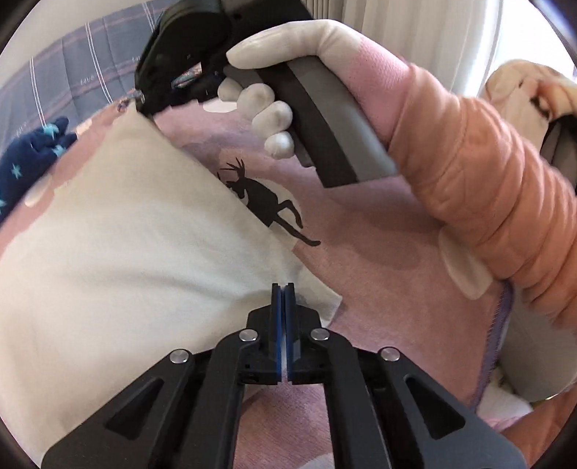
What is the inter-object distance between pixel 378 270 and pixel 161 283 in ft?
0.443

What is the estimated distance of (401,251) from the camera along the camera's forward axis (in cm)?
14.7

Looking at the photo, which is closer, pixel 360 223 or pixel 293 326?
pixel 293 326

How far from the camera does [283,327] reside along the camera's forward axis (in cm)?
9.1

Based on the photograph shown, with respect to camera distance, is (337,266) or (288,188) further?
(288,188)

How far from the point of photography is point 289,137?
0.118 meters

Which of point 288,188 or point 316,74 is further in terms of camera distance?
point 288,188

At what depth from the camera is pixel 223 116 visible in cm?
23.4

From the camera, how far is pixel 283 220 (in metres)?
0.160

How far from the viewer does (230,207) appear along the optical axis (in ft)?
0.478

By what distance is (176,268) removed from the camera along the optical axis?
12.0 centimetres

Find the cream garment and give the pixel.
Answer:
(122, 251)

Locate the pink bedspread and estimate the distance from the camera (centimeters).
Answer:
(379, 258), 14.4 centimeters

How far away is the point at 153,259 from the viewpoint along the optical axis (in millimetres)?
119

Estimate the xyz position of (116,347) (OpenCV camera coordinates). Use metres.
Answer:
(-0.099, 0.066, 0.089)

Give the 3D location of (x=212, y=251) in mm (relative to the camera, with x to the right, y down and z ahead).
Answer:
(-45, 10, 130)

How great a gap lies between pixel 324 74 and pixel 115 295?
7.03 inches

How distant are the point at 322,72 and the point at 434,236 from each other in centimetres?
14.3

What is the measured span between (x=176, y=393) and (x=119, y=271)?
10.3cm
